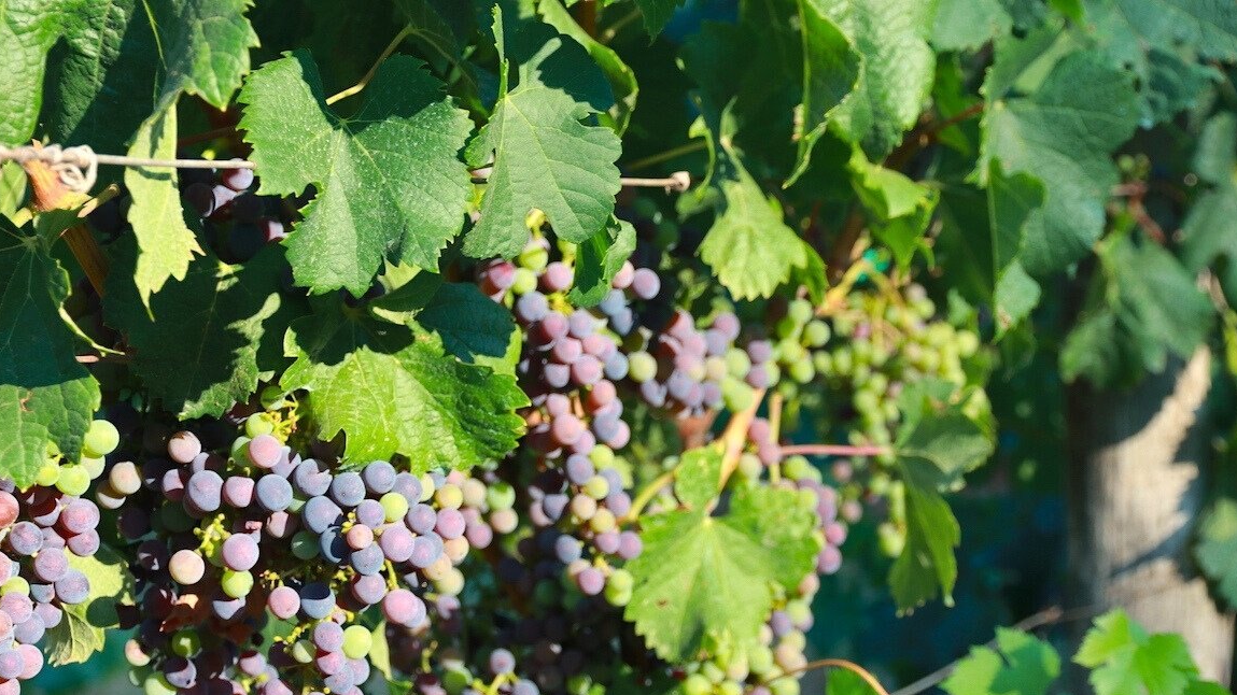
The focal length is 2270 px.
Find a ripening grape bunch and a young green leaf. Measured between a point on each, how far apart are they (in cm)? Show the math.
Ripening grape bunch: at (281, 619), depth ≈ 92.8 cm
Young green leaf: at (399, 395), depth ≈ 90.2 cm
Gap across the image ≈ 10.3 cm
Depth gap = 92.8 − 90.2 = 2.6 cm
Total distance = √(gap across the image² + depth gap²) = √(10.3² + 2.6²) = 10.6 cm
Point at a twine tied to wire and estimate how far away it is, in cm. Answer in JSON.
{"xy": [52, 157], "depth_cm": 79.2}
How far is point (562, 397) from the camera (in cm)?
105.2
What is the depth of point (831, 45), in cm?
96.0
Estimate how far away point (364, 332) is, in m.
0.905
